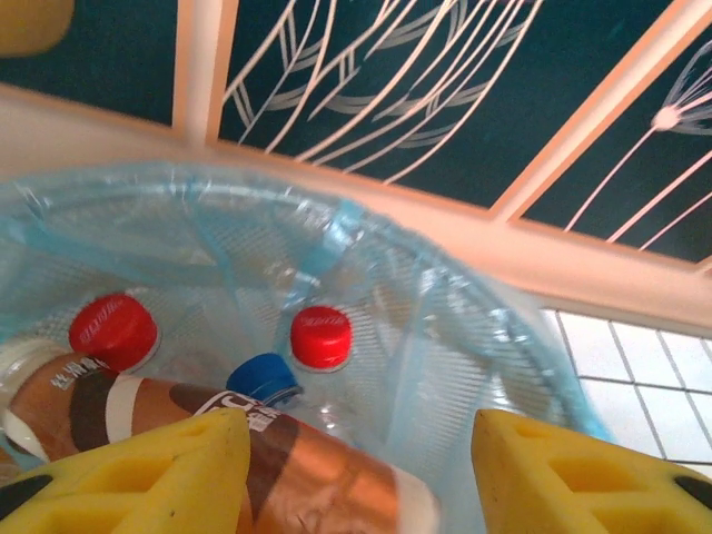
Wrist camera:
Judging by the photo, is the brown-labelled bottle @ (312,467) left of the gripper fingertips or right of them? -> left
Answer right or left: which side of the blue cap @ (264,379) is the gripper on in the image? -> right
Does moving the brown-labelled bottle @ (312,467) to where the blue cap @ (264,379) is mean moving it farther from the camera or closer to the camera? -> farther
